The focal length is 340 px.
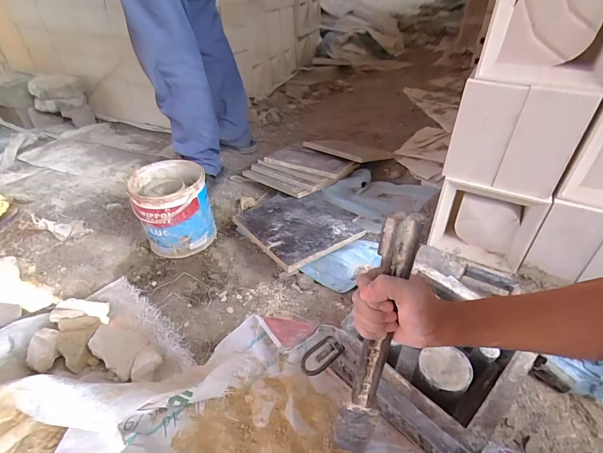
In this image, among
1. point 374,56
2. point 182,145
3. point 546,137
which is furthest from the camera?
point 374,56

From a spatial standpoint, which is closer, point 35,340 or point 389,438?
point 389,438

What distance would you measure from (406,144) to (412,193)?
0.385m

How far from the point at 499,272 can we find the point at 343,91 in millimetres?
1501

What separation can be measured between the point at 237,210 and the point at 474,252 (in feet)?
2.142

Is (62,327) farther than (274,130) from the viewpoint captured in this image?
No

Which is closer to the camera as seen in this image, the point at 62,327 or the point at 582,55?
the point at 582,55

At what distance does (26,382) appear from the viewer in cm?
46.9

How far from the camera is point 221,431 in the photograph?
0.550m

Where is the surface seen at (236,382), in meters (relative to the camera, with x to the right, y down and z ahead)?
(-0.118, 0.281, 0.611)

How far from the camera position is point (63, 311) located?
66.3 cm

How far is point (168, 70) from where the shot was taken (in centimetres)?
86.9

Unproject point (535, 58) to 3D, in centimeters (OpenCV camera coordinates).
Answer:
(40.5, -29.1, 58.7)

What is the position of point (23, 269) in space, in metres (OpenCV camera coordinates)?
(-0.671, 0.104, 0.819)

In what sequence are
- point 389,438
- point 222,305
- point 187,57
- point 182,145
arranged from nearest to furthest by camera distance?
point 389,438, point 222,305, point 187,57, point 182,145

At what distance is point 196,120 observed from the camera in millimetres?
990

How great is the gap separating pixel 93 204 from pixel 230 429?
0.803 metres

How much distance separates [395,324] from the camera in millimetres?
365

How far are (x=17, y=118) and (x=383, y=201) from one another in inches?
60.18

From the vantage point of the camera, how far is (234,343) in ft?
2.213

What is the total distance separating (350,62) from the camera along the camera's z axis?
2275 mm

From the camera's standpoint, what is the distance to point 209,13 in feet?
3.108

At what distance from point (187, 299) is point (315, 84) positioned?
151.1 cm
